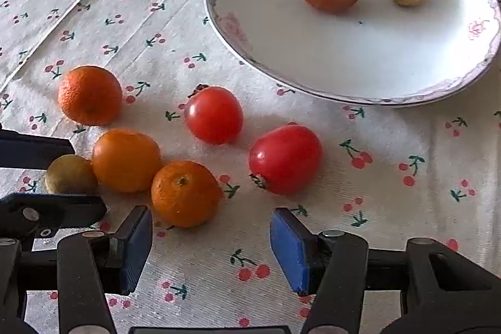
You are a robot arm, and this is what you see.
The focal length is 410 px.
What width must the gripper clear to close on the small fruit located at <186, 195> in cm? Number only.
3.2

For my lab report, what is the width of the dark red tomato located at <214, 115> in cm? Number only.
2.9

